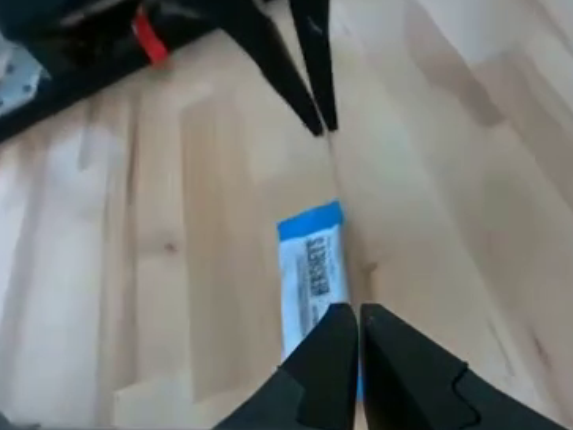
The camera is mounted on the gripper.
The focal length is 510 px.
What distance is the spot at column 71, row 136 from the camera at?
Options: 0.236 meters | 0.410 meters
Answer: 0.410 meters
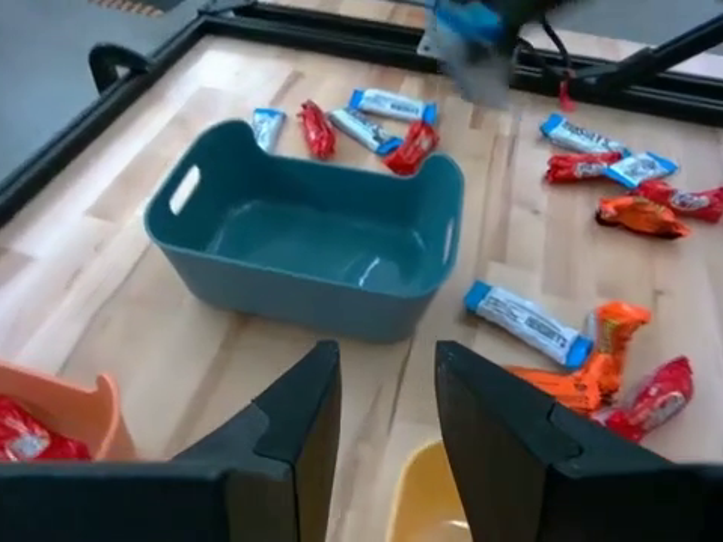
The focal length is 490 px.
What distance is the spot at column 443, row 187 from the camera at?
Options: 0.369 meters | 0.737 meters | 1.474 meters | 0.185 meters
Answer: 0.369 meters
